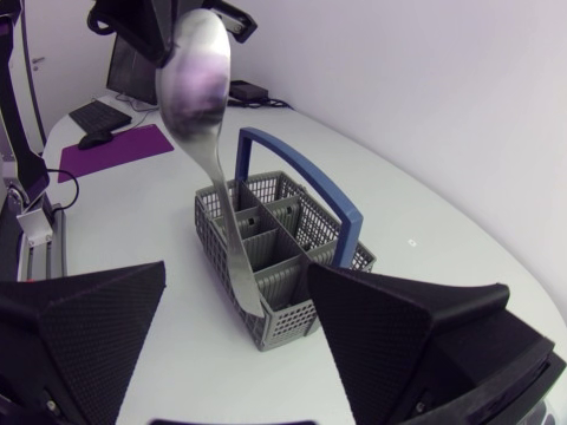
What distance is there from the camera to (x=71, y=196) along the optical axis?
0.49 meters

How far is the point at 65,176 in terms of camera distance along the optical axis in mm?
542

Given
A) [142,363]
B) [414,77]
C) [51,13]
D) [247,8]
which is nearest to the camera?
[142,363]

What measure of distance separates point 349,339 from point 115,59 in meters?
1.54

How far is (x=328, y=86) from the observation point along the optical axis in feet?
2.95

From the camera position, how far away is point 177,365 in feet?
0.92

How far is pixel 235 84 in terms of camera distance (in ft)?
3.81

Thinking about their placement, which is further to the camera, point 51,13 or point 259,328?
point 51,13

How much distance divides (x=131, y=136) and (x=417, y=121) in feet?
2.93

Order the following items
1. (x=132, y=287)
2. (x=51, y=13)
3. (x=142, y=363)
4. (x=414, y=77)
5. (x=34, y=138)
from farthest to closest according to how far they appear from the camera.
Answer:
(x=34, y=138)
(x=51, y=13)
(x=414, y=77)
(x=142, y=363)
(x=132, y=287)

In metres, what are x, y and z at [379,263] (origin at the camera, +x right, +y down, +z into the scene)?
(0.178, 0.094, 0.466)

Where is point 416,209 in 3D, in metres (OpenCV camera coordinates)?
(0.336, -0.004, 0.618)

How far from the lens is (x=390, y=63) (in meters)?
0.67

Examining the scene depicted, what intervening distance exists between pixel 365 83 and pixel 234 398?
0.88 meters

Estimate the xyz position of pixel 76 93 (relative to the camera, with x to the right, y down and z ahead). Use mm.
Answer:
(-1895, -1115, 1768)

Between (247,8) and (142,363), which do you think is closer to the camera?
(142,363)

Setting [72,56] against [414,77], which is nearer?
[414,77]

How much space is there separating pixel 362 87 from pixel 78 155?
3.059 ft

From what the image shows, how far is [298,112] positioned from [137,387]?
1059 mm

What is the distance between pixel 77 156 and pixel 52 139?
0.28 metres

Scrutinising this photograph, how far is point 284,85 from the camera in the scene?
3.559 feet

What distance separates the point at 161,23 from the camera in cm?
7.9

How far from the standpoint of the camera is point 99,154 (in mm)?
643
